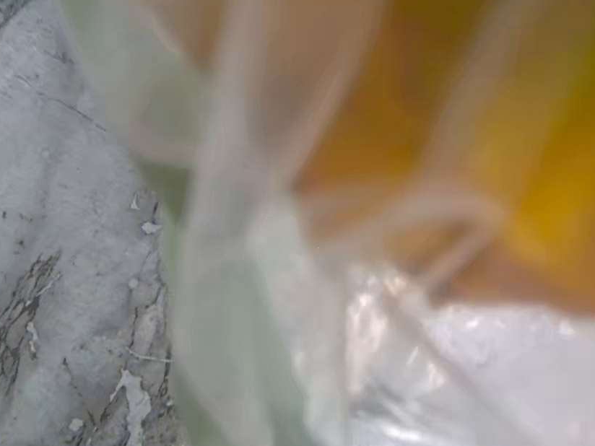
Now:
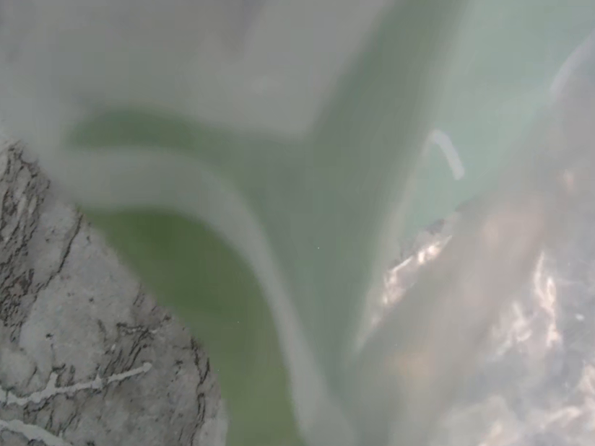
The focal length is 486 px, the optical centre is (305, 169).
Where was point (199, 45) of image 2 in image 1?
[96, 239]
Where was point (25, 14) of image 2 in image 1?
out of view
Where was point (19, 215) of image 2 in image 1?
out of view
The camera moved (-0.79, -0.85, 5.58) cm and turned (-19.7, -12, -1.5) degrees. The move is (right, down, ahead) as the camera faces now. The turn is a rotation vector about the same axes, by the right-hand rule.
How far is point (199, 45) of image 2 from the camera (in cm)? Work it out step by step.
Same point in image 1: (96, 239)
Lens distortion: small, but non-square pixels can throw off triangulation
Depth ~ 19.2 cm
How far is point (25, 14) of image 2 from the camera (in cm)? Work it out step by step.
Same point in image 1: out of view, so can't triangulate
Depth ~ 20.9 cm
